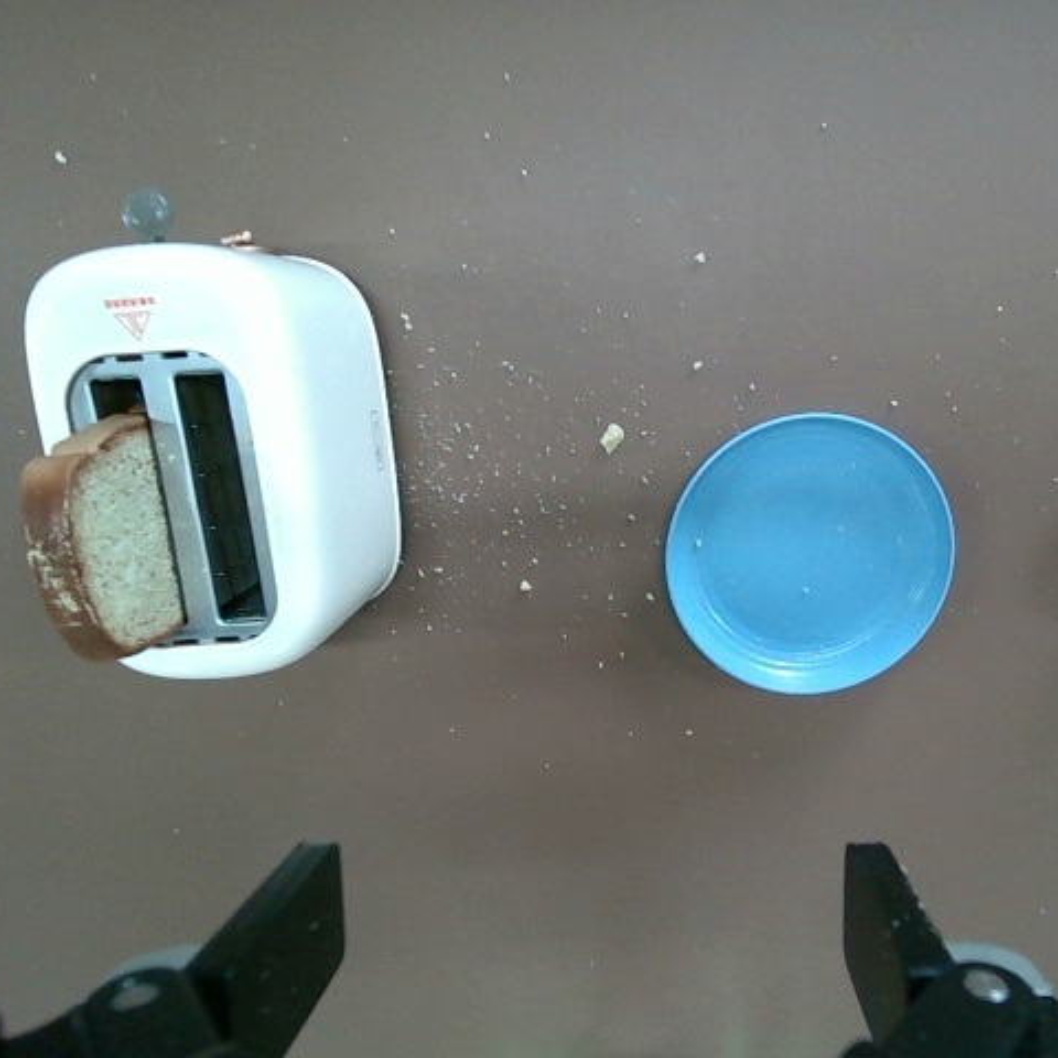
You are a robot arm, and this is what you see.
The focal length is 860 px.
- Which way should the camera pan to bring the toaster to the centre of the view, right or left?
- left
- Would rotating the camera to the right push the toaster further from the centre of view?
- yes
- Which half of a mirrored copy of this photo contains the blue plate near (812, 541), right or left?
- left
